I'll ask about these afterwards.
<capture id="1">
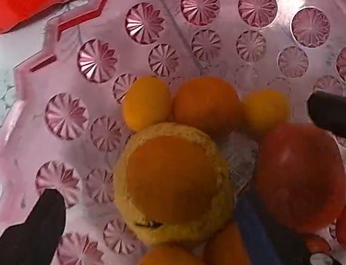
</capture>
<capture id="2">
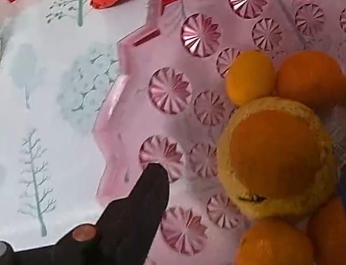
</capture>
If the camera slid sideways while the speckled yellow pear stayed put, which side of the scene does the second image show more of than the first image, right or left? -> left
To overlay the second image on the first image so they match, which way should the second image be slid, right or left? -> left
